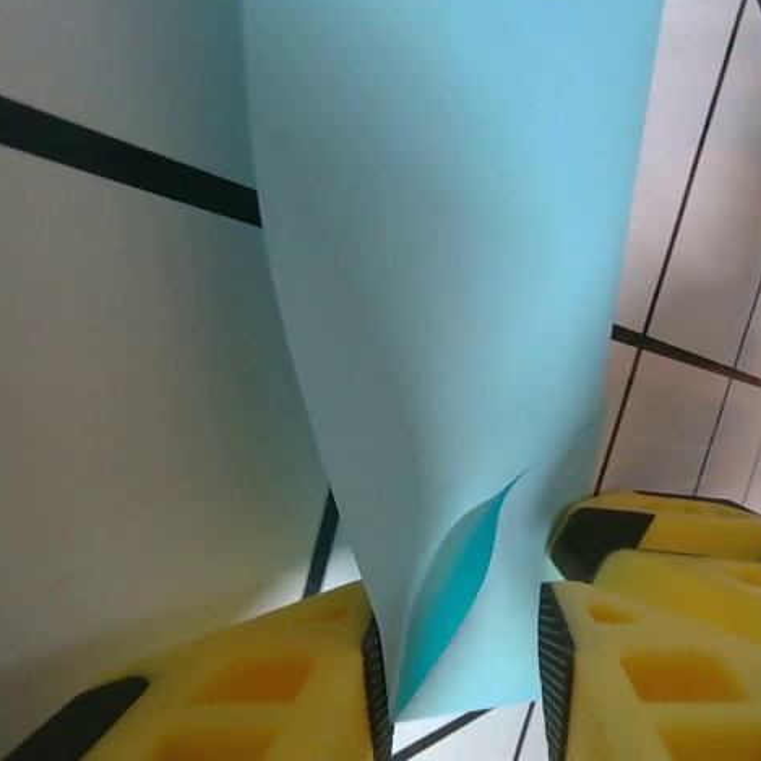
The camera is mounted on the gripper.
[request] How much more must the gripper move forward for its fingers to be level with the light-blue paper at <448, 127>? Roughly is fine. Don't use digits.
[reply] three centimetres
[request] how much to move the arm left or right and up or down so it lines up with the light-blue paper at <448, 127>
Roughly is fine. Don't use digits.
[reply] zero centimetres left; six centimetres up
